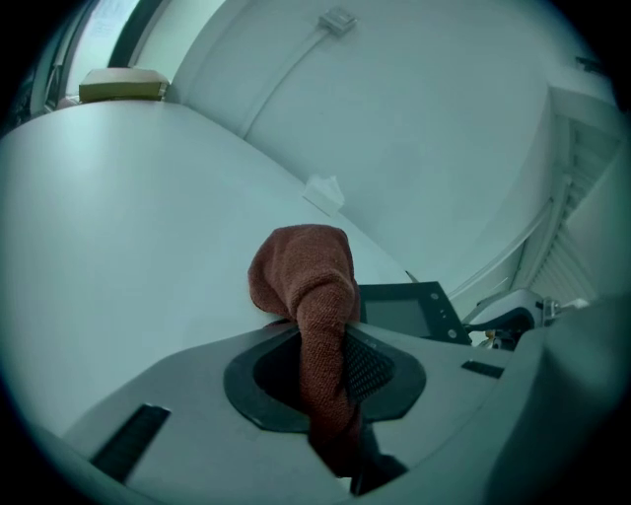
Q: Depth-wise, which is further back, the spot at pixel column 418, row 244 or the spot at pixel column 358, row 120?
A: The spot at pixel column 418, row 244
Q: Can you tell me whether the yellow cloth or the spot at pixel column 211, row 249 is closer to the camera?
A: Yellow cloth not visible
